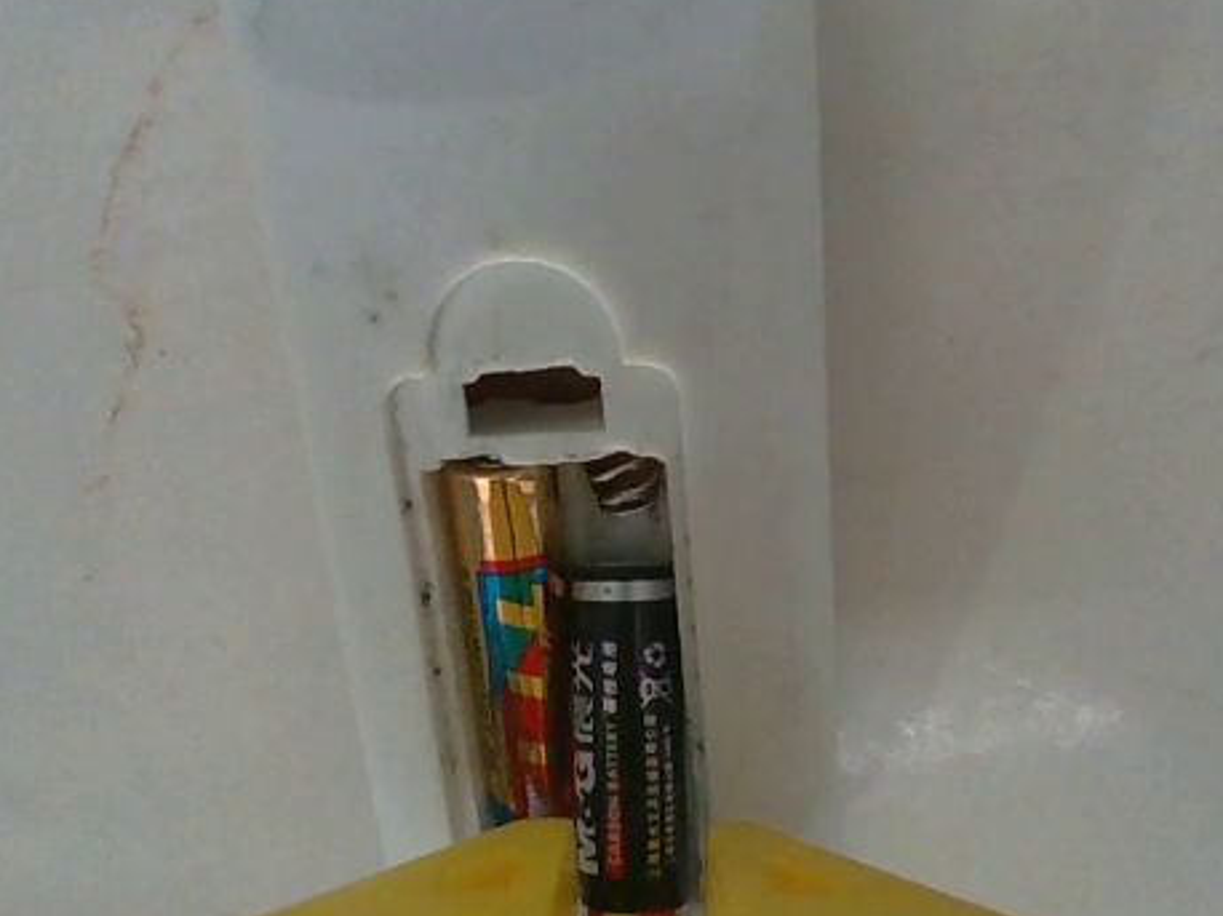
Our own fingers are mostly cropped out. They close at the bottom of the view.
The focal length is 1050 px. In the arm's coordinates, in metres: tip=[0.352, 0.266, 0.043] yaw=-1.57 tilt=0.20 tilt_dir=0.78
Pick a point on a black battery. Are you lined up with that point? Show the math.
Black battery: pixel (628, 741)
Where the gripper would land: (647, 851)
Offset right in the picture ~ -0.002 m
Offset up in the picture ~ 0.010 m
Picture right, in the arm's axes = (cos(yaw), sin(yaw)) = (cos(-1.57), sin(-1.57)) = (0.001, -1.000)
Picture up, in the arm's axes = (-sin(yaw), cos(yaw)) = (1.000, 0.001)
Move = offset right * picture right + offset up * picture up = -0.002 * (0.001, -1.000) + 0.010 * (1.000, 0.001) = (0.010, 0.002) m
Target = tip + move = (0.352, 0.266) + (0.010, 0.002) = (0.362, 0.268) m
Length of the move = sqrt(0.010**2 + 0.002**2) = 0.010 m
Lined up (within 0.02 m)? 0.010 < 0.02, so yes
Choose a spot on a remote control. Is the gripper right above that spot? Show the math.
Remote control: pixel (556, 177)
Where the gripper would land: (647, 851)
Offset right in the picture ~ -0.008 m
Offset up in the picture ~ 0.059 m
Picture right, in the arm's axes = (cos(yaw), sin(yaw)) = (cos(-1.57), sin(-1.57)) = (0.001, -1.000)
Picture up, in the arm's axes = (-sin(yaw), cos(yaw)) = (1.000, 0.001)
Move = offset right * picture right + offset up * picture up = -0.008 * (0.001, -1.000) + 0.059 * (1.000, 0.001) = (0.059, 0.008) m
Target = tip + move = (0.352, 0.266) + (0.059, 0.008) = (0.411, 0.274) m
Length of the move = sqrt(0.059**2 + 0.008**2) = 0.060 m
Lined up (within 0.02 m)? 0.060 >= 0.02, so no
